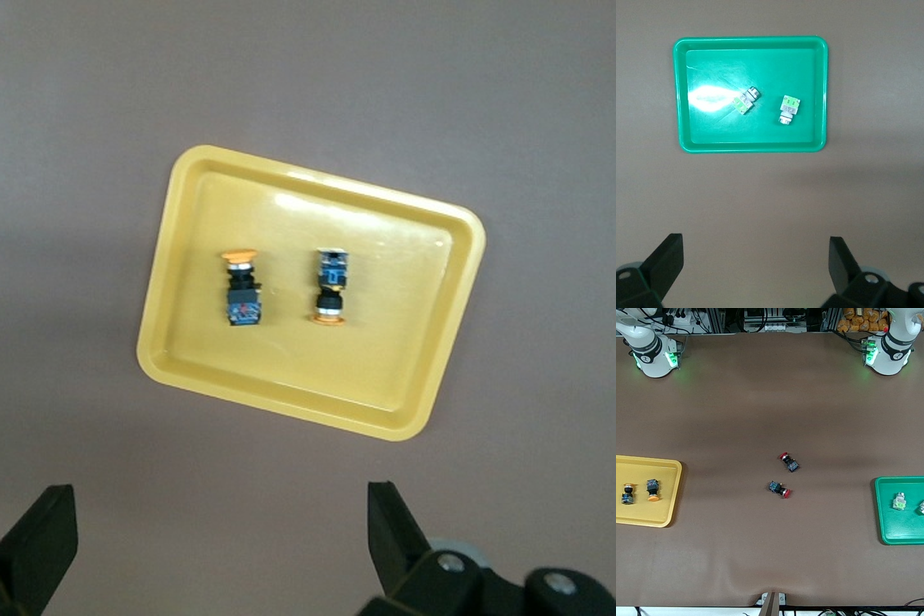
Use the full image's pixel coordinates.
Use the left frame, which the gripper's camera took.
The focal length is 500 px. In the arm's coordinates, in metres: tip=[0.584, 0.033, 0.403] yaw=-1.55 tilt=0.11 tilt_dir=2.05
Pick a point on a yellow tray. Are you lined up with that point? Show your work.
Yellow tray: at (394, 360)
Going straight down, the gripper lands at: (276, 303)
Error right in the image ≈ 0.134 m
Error up in the image ≈ -0.066 m
Image right, in the arm's axes = (cos(yaw), sin(yaw)) = (cos(-1.55), sin(-1.55)) = (0.021, -1.000)
Image up, in the arm's axes = (-sin(yaw), cos(yaw)) = (1.000, 0.021)
Move = error right × image right + error up × image up = 0.134 × (0.021, -1.000) + (-0.066) × (1.000, 0.021) = (-0.063, -0.135) m
New position = tip + move = (0.584, 0.033) + (-0.063, -0.135) = (0.521, -0.102) m
Length of the move = √((-0.063)² + (-0.135)²) = 0.149 m
Lined up (within 0.02 m)? 0.149 ≥ 0.02, so no
